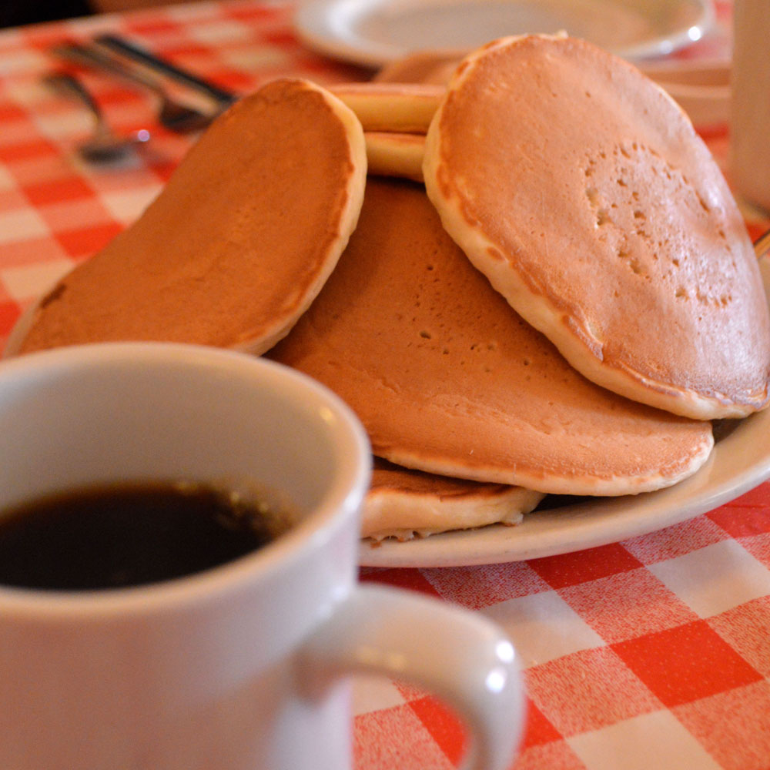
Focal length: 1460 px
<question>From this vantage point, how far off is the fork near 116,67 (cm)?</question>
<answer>90.4</answer>
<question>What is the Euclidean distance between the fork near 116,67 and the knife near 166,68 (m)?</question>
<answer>0.044</answer>
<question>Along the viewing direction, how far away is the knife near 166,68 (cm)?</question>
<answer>87.7</answer>
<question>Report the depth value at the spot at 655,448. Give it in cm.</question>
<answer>53.2</answer>
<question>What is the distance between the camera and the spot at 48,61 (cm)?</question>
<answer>94.0</answer>
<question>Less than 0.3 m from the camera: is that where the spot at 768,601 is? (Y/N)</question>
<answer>N</answer>
